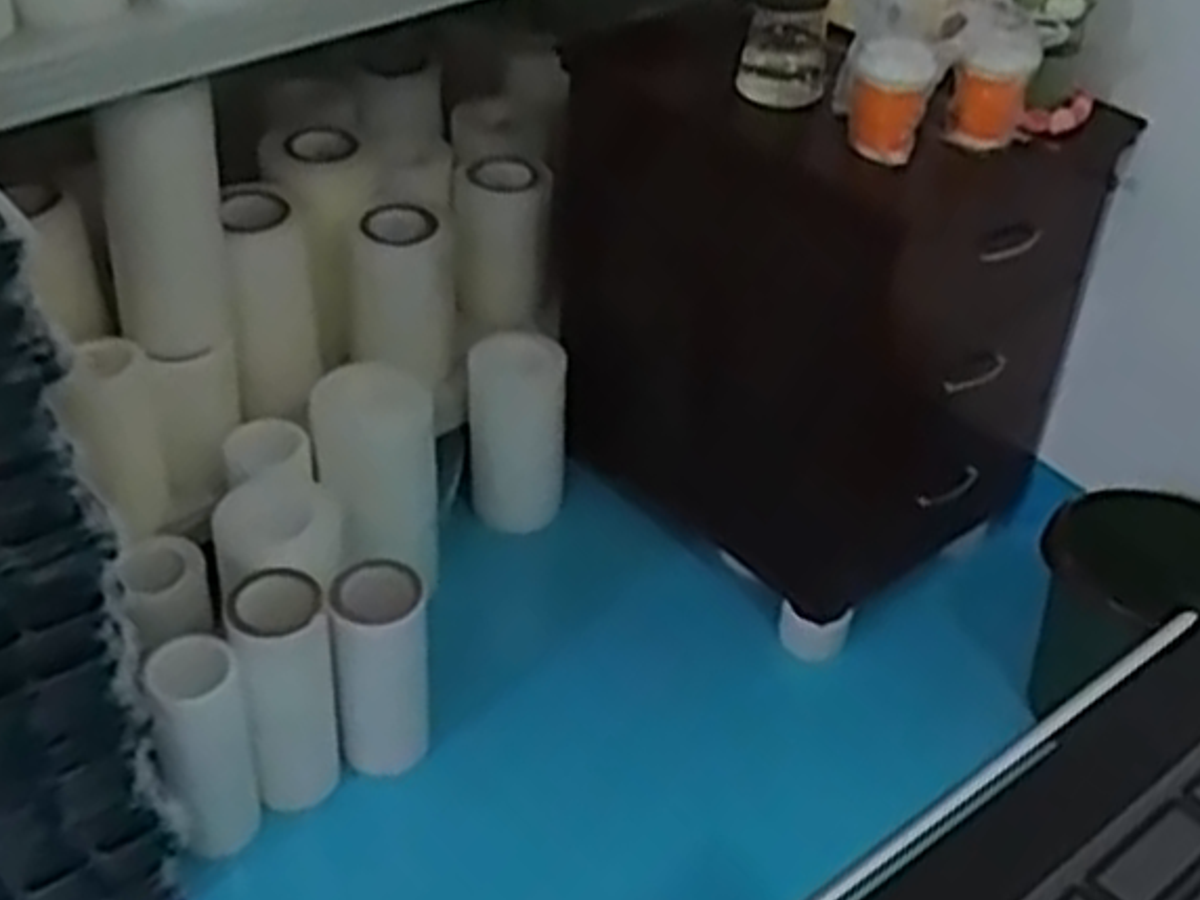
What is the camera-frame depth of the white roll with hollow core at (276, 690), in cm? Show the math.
Edge pixels: (265, 568), (317, 805)
Actual size across the line of sight ≈ 27.2 cm
Size in pixels = √((317 − 265)² + (805 − 568)²) = 243 px
Focal length ≈ 1450 px
Distance from the camera = focal length × actual size / size in pixels = 1450 × 27.2 / 243 = 162.3 cm
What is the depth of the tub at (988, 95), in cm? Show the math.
Edge pixels: (1018, 26), (975, 150)
Actual size across the line of sight ≈ 14.7 cm
Size in pixels = √((1018 − 975)² + (150 − 26)²) = 131 px
Distance from the camera = focal length × actual size / size in pixels = 1450 × 14.7 / 131 = 162.7 cm
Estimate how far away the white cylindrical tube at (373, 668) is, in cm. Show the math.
Edge pixels: (376, 559), (383, 777)
Actual size across the line of sight ≈ 25.3 cm
Size in pixels = √((383 − 376)² + (777 − 559)²) = 218 px
Distance from the camera = focal length × actual size / size in pixels = 1450 × 25.3 / 218 = 168.3 cm
